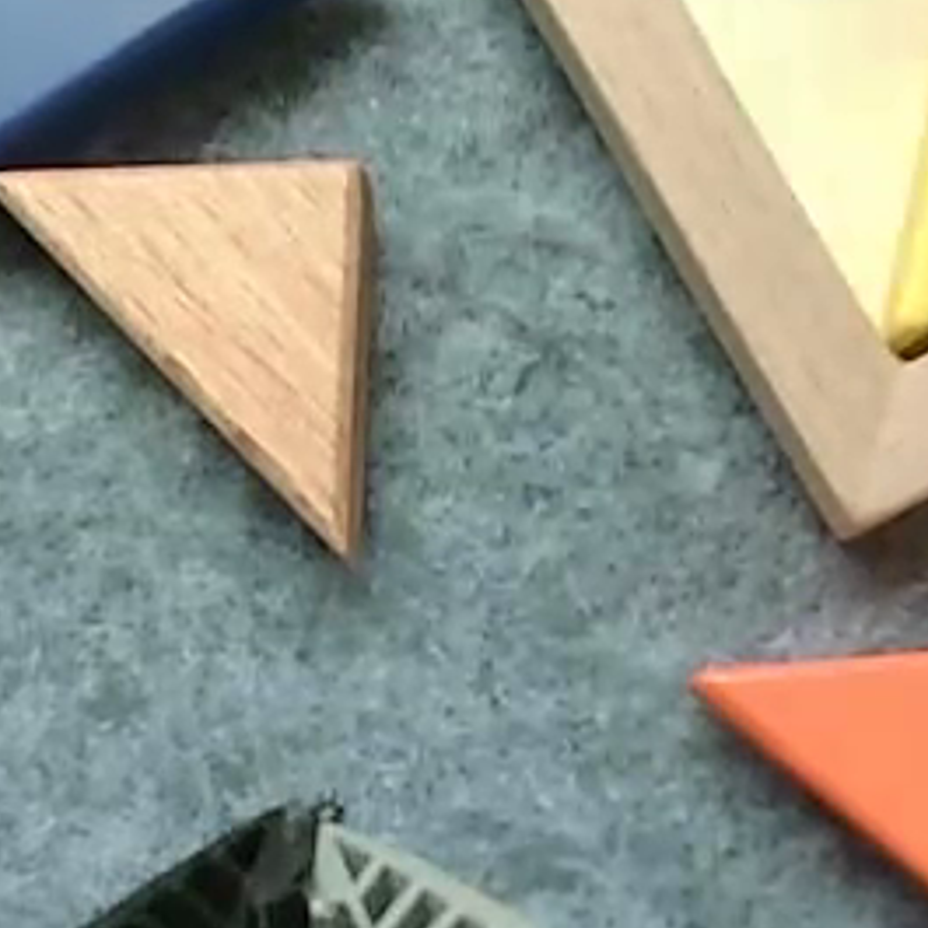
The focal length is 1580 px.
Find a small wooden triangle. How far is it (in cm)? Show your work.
Position in the image: (225, 267)
Edges: (163, 373), (365, 179)
Size in the image = sqrt((365 - 163)^2 + (373 - 179)^2) = 280 px
Real size ≈ 2.4 cm
Depth = focal length * real size / size in the image = 1580 * 2.4 / 280 = 13.5 cm
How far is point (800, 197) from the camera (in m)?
0.13
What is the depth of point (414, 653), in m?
0.14
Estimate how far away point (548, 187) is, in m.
0.14
